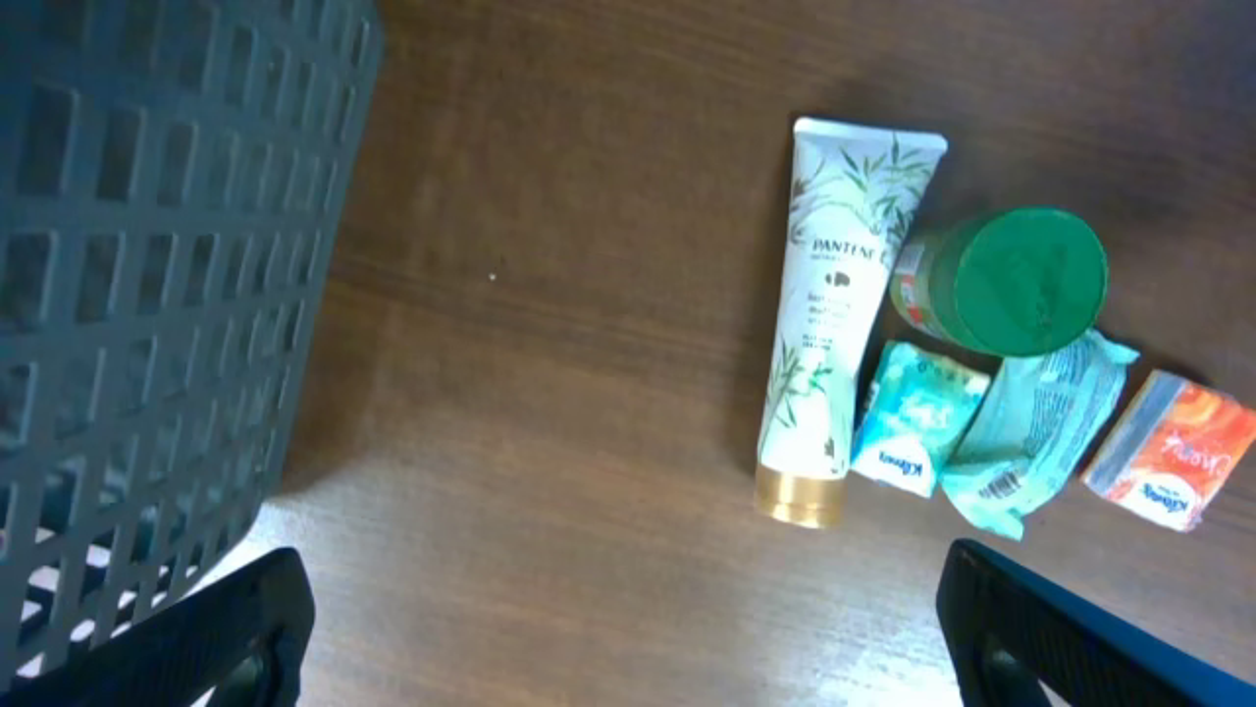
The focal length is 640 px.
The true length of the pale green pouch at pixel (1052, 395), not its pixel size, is 12.1 centimeters.
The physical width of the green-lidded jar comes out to 6.0 centimeters.
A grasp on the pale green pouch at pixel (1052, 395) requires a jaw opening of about 5.7 centimeters.
